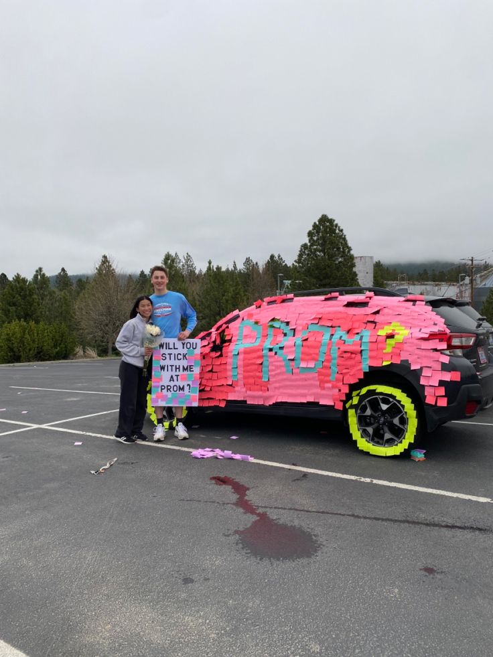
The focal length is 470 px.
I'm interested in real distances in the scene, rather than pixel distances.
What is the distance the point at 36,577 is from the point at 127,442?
9.46 feet

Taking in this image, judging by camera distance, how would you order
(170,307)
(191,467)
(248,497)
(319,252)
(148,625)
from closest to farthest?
(148,625) → (248,497) → (191,467) → (170,307) → (319,252)

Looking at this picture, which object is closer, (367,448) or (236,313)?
(367,448)

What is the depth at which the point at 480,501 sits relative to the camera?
140 inches

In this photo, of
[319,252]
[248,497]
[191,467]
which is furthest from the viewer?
[319,252]

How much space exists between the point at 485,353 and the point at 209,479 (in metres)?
3.04

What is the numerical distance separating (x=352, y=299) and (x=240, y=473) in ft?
7.25

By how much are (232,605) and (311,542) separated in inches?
31.9

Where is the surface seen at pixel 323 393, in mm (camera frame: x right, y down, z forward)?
(819, 688, 4934)

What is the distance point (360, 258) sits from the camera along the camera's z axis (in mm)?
38344

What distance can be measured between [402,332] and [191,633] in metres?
3.34

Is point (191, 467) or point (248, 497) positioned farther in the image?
point (191, 467)

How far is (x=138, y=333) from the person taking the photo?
5.53 m

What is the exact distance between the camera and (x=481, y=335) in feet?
15.4

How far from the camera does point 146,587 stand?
2480 mm

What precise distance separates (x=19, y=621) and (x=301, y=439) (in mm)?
3747

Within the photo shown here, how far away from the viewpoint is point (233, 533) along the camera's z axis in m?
3.09

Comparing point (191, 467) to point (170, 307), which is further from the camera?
point (170, 307)

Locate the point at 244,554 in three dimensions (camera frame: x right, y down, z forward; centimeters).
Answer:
(-1, 136, 281)

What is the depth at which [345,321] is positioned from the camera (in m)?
4.93

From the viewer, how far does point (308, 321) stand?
5.13 meters

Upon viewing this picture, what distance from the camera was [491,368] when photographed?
480 cm

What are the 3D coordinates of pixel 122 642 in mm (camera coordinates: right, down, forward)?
(-546, 1388, 2061)
